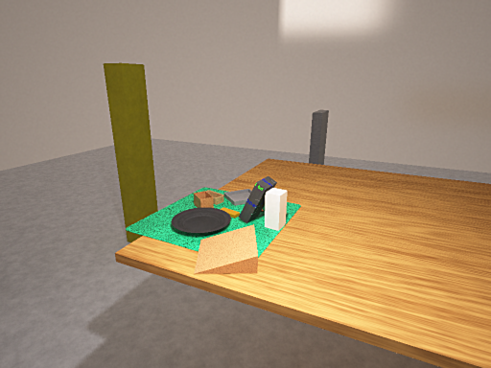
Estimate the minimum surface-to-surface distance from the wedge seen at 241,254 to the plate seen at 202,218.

15mm

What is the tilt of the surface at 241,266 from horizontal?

89 deg

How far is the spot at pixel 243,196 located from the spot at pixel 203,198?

179mm

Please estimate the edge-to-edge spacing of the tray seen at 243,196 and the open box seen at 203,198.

73mm

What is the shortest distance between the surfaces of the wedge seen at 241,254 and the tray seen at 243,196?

232mm

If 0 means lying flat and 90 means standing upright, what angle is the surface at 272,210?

90 deg

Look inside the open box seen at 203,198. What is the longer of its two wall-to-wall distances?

63mm

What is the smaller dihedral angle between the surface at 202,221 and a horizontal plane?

0 deg

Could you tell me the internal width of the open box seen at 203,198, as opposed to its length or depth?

41mm

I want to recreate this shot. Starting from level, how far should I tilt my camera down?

19 deg

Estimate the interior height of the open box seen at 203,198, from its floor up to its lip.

41mm

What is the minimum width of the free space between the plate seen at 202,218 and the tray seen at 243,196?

83mm

